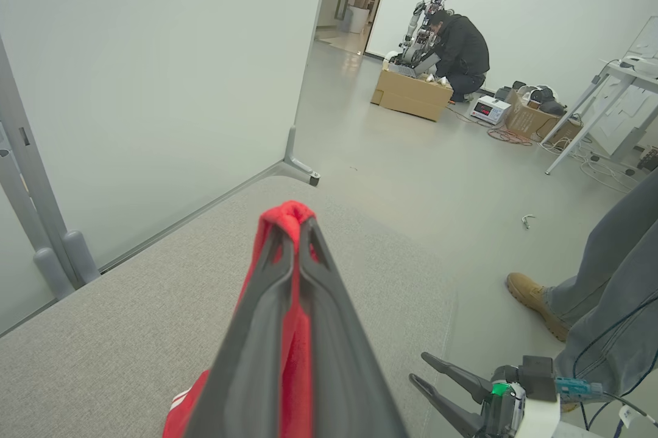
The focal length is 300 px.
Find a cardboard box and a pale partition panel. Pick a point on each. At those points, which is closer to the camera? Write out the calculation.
Cardboard box: pixel (410, 94), depth ~ 251.4 cm
Pale partition panel: pixel (139, 109), depth ~ 66.9 cm
Depths: 66.9 < 251.4
Closer to the camera: pale partition panel
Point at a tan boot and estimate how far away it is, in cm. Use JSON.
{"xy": [533, 297], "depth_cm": 102.6}
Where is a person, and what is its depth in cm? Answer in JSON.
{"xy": [460, 48], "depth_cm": 293.4}
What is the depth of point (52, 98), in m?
0.515
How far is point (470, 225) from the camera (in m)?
1.426
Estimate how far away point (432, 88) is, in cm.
243.1
